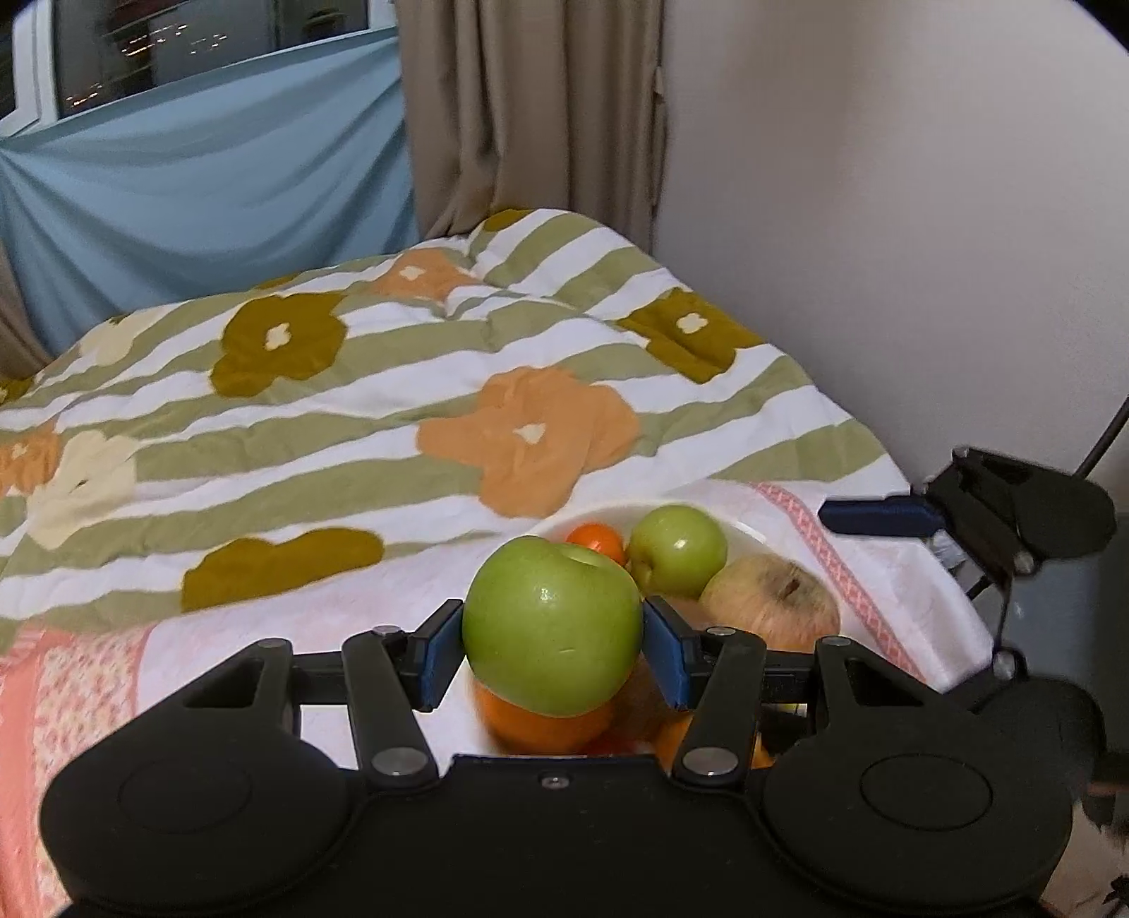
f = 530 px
12 cm wide hole, the green apple at <550, 613> pass or not
Yes or no? yes
Tell me which of the green apple at <550, 613> and the orange floral cloth at <538, 428> sits nearer to the lens. the green apple
